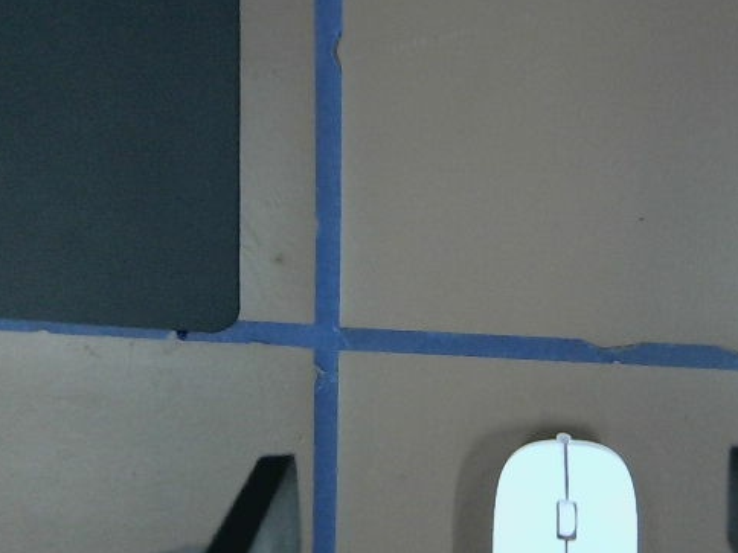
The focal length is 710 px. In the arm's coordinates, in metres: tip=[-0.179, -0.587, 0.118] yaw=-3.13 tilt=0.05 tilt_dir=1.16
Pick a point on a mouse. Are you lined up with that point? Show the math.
Mouse: at (566, 523)
Going straight down, the gripper lands at: (493, 308)
Offset right in the picture: about 0.027 m
Offset up in the picture: about -0.081 m
Picture right, in the arm's axes = (cos(yaw), sin(yaw)) = (cos(-3.13), sin(-3.13)) = (-1.000, -0.012)
Picture up, in the arm's axes = (-sin(yaw), cos(yaw)) = (0.012, -1.000)
Move = offset right * picture right + offset up * picture up = 0.027 * (-1.000, -0.012) + (-0.081) * (0.012, -1.000) = (-0.028, 0.081) m
Goal = tip + move = (-0.179, -0.587) + (-0.028, 0.081) = (-0.207, -0.506) m
Length of the move = sqrt((-0.028)^2 + 0.081^2) = 0.086 m
Lined up (within 0.02 m)? 0.086 >= 0.02, so no
